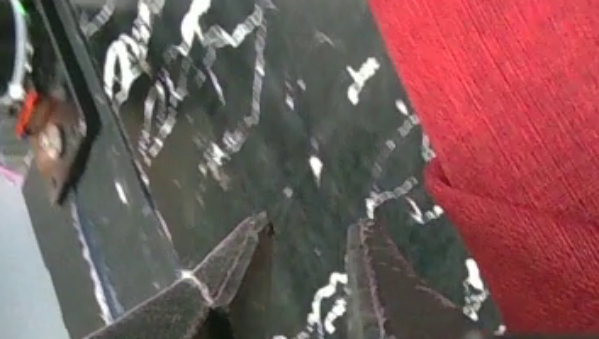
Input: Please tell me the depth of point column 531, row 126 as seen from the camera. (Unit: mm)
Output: 157
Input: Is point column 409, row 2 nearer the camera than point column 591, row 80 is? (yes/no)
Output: no
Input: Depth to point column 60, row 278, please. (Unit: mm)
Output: 425
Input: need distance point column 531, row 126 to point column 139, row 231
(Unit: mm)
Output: 235
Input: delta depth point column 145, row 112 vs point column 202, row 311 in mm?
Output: 243
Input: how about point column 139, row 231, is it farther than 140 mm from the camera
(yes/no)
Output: yes
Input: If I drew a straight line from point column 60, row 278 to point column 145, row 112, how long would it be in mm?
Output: 139
